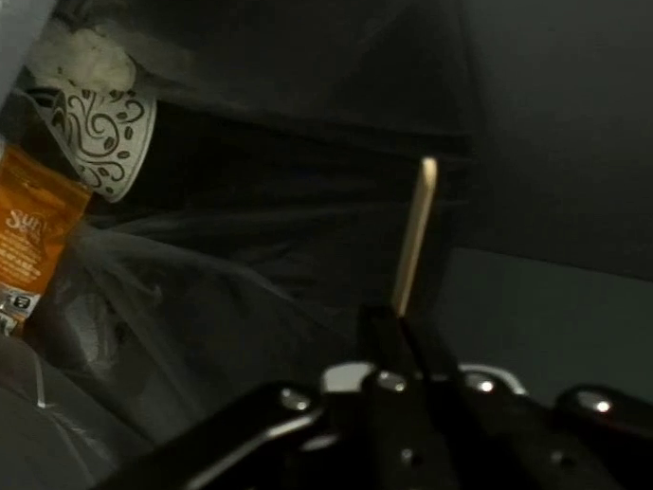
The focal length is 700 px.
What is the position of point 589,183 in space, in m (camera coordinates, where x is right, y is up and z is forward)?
(0.207, 0.048, 0.575)

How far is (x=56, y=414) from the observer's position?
0.376 metres

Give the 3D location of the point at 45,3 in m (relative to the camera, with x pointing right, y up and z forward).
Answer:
(-0.072, 0.062, 0.176)

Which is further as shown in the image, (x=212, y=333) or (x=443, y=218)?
(x=443, y=218)

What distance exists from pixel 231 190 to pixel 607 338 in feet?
1.370

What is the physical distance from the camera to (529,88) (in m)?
0.489

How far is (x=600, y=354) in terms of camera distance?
0.700 meters

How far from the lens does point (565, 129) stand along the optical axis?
1.707 feet

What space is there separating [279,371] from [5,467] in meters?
0.203

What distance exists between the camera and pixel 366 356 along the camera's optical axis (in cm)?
15.2

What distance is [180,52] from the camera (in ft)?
1.365

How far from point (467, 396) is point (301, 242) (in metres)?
0.366

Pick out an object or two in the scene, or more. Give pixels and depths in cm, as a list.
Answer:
- orange wrapper (23, 226): 39.1 cm
- patterned paper cup (113, 138): 44.6 cm

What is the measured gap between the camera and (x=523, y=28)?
439 millimetres

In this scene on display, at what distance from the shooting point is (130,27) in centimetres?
40.6

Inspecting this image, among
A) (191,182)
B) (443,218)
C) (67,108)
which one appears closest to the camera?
(67,108)

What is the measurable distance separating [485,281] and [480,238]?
0.052 meters

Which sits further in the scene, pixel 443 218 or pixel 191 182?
pixel 443 218
